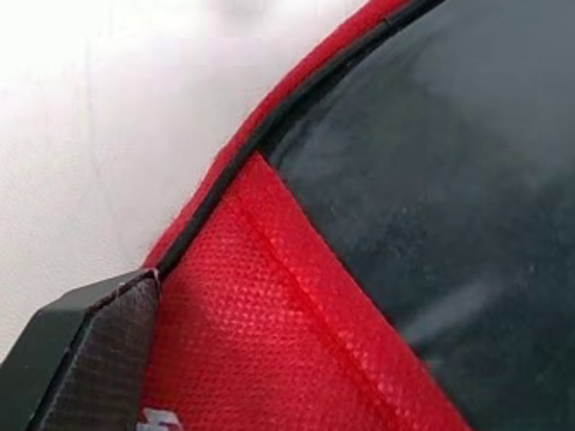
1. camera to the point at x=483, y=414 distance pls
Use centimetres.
9.6 cm
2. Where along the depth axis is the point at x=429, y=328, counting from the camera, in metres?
0.103 m
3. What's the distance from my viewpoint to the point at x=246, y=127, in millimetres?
117 mm
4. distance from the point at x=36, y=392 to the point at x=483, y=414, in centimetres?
6.1 cm
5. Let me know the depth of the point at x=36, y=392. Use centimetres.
6.7 cm
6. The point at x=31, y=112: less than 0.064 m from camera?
No
